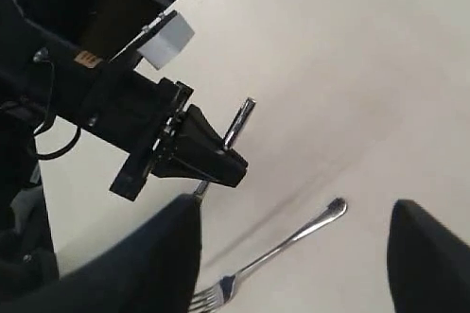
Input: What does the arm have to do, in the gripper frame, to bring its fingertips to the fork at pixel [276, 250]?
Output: 0.2 inches to the left, 8.4 inches down, 11.1 inches forward.
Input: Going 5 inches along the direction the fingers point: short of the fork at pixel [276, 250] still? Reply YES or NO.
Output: YES.
